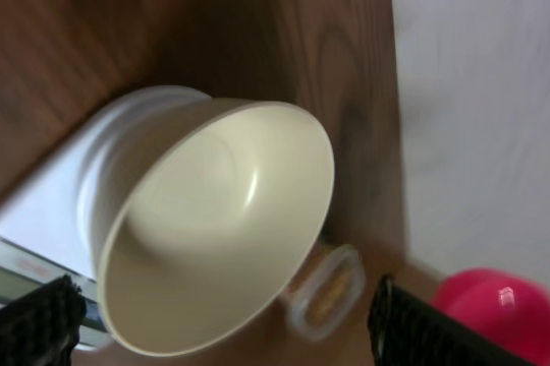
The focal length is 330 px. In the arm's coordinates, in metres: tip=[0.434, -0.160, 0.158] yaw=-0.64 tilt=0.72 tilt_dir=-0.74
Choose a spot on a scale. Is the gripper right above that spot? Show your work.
Scale: at (26, 248)
Where the gripper would land: (125, 204)
Error right in the image ≈ -0.036 m
Error up in the image ≈ -0.059 m
Image right, in the arm's axes = (cos(yaw), sin(yaw)) = (cos(-0.64), sin(-0.64)) = (0.802, -0.597)
Image up, in the arm's axes = (-sin(yaw), cos(yaw)) = (0.597, 0.802)
Move = error right · image right + error up · image up = -0.036 · (0.802, -0.597) + (-0.059) · (0.597, 0.802) = (-0.064, -0.026) m
New position = tip + move = (0.434, -0.160) + (-0.064, -0.026) = (0.370, -0.186) m
Length of the move = √((-0.064)² + (-0.026)²) = 0.069 m
Lined up (within 0.02 m)? 0.069 ≥ 0.02, so no
